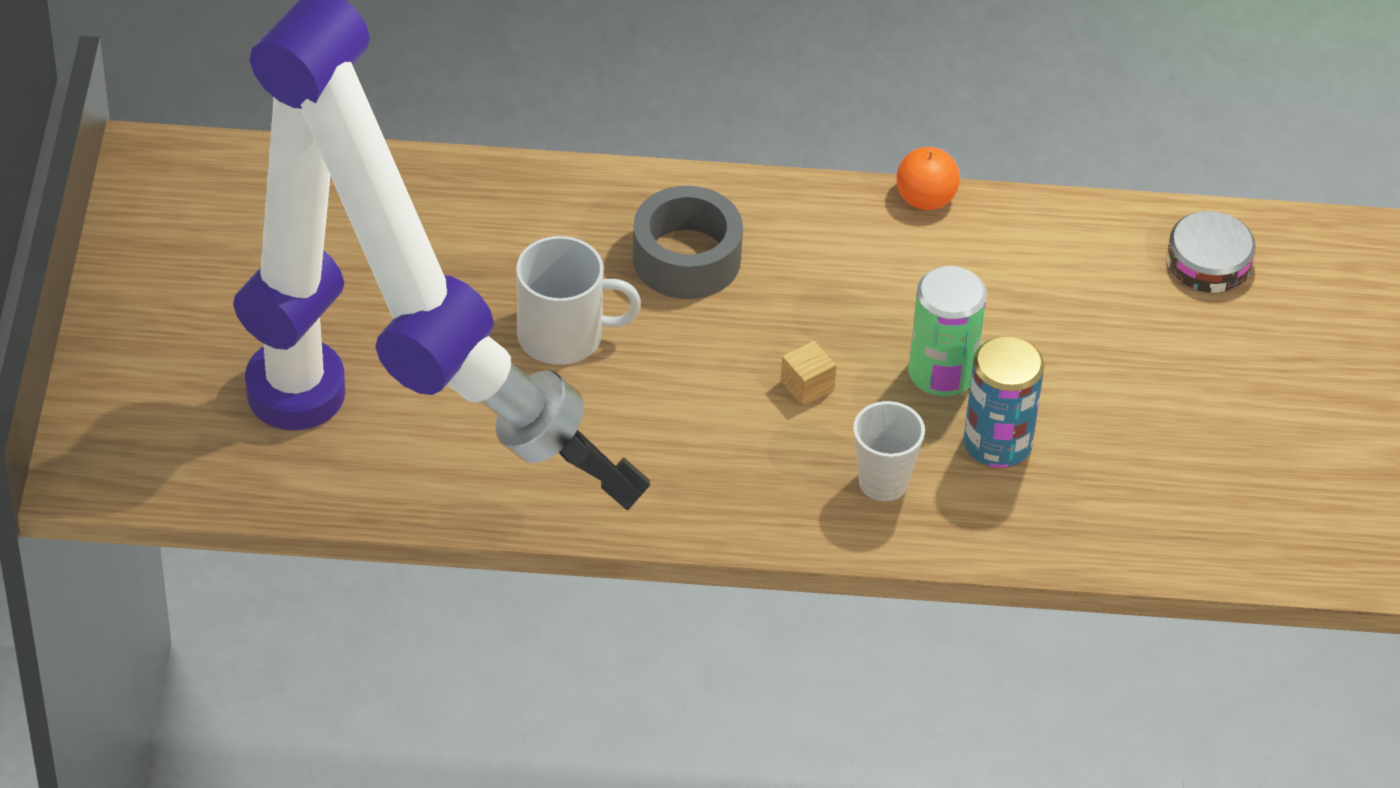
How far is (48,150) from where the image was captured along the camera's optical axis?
5.25 metres

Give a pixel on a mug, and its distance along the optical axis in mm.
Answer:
(565, 300), 3778 mm

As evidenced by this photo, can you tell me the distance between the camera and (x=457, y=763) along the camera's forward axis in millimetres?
4639

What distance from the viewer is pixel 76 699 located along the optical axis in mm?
4100

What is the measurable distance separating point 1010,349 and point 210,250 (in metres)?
0.81

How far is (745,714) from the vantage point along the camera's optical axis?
4697 millimetres

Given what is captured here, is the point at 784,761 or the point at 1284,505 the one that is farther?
the point at 784,761

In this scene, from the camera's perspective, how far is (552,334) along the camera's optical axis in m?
3.82

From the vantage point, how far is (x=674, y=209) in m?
3.94

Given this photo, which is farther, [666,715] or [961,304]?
[666,715]

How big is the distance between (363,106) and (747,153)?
189.6cm

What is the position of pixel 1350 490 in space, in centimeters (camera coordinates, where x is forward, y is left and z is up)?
(377.9, -61.5, -9.1)

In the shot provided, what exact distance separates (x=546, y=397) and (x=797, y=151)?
5.946 feet

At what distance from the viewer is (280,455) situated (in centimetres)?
376.6

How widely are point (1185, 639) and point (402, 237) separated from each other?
1659mm

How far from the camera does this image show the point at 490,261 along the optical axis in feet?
12.90

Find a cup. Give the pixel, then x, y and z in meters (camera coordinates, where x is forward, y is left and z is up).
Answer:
(887, 448), at (3.765, -0.177, -0.051)

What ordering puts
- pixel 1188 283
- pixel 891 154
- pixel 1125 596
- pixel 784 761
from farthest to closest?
pixel 891 154 > pixel 784 761 > pixel 1188 283 > pixel 1125 596

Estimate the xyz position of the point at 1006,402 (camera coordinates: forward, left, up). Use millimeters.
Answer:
(3704, -284, -8)
